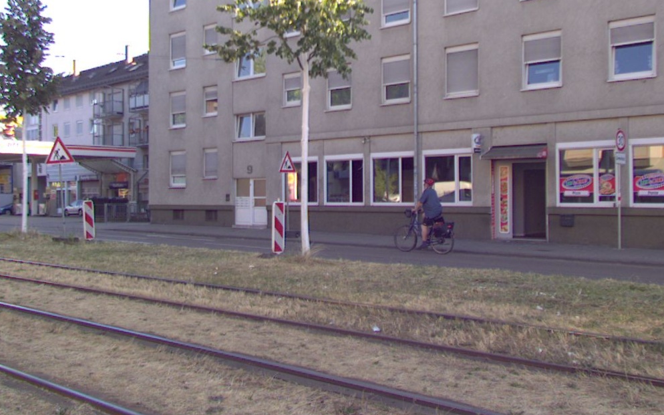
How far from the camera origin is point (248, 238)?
24.2 meters

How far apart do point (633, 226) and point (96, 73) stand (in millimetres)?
62197

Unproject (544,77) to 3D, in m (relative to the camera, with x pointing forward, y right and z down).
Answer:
(25.20, 7.87, -4.73)

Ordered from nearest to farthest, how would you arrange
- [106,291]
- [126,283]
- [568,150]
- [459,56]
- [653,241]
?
1. [106,291]
2. [126,283]
3. [653,241]
4. [568,150]
5. [459,56]

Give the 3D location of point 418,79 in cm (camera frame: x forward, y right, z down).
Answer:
(2282, 294, -423)

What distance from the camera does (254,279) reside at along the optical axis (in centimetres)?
1101

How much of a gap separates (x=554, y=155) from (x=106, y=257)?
13.1m

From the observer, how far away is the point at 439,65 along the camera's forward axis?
73.4 ft

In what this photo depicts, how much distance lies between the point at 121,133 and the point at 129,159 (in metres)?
7.28

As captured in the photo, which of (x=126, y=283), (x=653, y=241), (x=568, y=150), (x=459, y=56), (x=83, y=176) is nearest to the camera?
(x=126, y=283)

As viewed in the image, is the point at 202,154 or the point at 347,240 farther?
the point at 202,154

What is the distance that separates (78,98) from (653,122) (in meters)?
57.0

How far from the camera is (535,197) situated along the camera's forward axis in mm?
24087

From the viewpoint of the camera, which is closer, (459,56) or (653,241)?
(653,241)

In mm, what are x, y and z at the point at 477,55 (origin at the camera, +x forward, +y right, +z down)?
(21666, 4666, -4771)

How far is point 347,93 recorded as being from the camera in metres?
28.1

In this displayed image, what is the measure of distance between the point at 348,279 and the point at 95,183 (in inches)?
2225

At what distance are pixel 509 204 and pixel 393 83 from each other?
5855 millimetres

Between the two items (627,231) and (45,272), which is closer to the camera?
(45,272)

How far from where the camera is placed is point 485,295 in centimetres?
911

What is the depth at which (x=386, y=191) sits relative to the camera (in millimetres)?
29854

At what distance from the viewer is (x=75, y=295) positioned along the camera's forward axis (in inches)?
374

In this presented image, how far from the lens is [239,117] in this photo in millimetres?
28562
